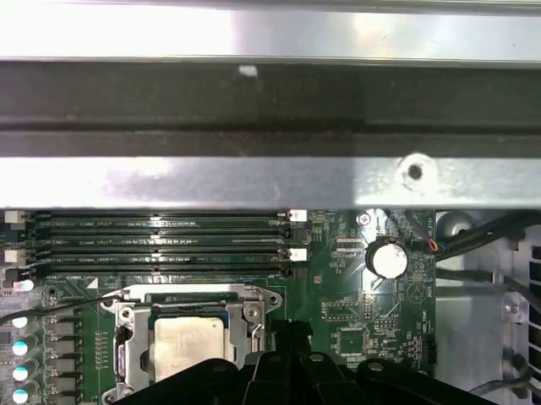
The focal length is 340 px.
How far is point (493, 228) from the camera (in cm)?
20.6
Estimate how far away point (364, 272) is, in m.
0.197
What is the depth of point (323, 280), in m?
0.196
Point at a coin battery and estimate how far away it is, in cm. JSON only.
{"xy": [387, 256], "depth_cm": 19.1}
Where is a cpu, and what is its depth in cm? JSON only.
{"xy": [188, 344], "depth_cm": 18.5}
